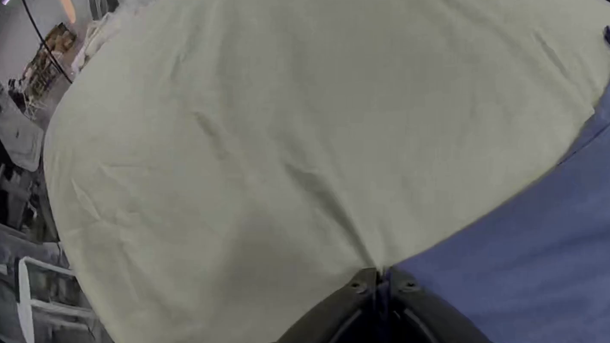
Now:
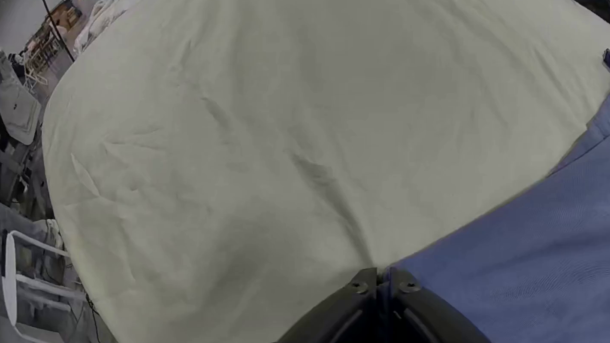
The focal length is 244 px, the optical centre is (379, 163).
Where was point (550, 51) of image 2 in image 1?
[550, 34]
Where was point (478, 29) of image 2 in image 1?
[474, 17]
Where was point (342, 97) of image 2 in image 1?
[334, 100]
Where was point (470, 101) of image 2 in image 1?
[470, 93]
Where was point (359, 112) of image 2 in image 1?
[352, 114]
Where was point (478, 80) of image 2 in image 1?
[477, 70]
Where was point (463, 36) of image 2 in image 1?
[459, 25]
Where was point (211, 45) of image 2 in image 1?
[201, 57]
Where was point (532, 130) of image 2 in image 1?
[537, 118]
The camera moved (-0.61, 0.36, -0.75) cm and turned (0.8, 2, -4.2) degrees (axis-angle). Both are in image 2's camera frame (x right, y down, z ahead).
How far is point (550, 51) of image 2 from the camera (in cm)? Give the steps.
In image 1: (550, 34)
Lens distortion: too large to triangulate
Depth by eye ≈ 24.2 cm
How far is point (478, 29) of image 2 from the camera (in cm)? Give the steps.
In image 1: (474, 17)
Lens distortion: too large to triangulate
Depth by eye ≈ 23.3 cm
